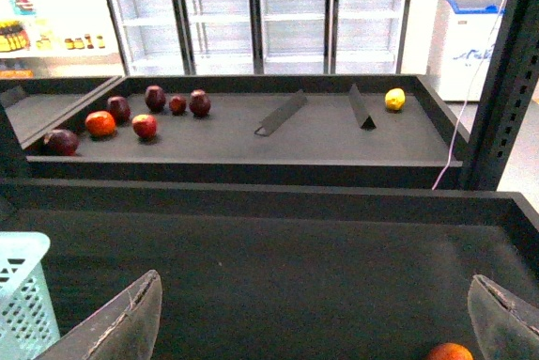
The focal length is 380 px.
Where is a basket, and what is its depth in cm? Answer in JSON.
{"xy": [19, 320], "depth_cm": 43.7}
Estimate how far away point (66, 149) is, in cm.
101.3
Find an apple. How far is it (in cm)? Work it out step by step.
Pixel: (145, 123)
Opposite edges: (132, 126), (157, 126)
Apparent size = 157 - 132 = 25 px
Actual size ~ 6.9 cm
Depth = focal length * actual size / apparent size = 380 * 6.9 / 25 = 104.9 cm
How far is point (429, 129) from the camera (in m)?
1.13
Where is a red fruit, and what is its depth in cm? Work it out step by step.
Pixel: (117, 106)
Opposite edges: (114, 97), (123, 123)
Apparent size = sqrt((123 - 114)**2 + (123 - 97)**2) = 28 px
Actual size ~ 8.6 cm
Depth = focal length * actual size / apparent size = 380 * 8.6 / 28 = 116.7 cm
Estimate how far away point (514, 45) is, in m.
0.64
